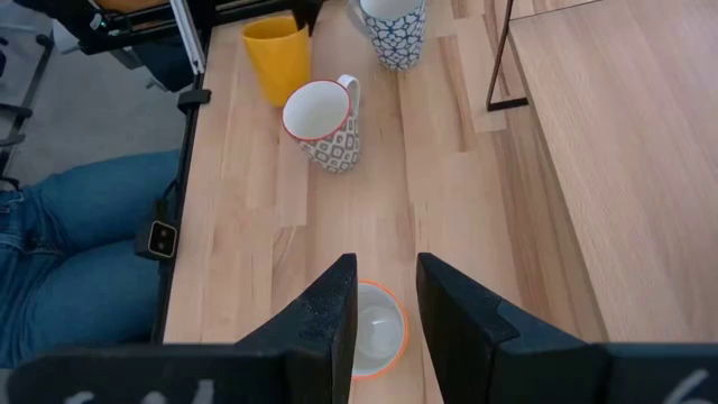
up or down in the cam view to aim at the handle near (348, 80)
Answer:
up
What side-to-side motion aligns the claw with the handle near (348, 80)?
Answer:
left by 0.019 metres
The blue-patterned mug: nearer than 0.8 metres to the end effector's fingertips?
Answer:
yes
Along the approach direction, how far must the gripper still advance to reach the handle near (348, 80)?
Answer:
0.369 metres
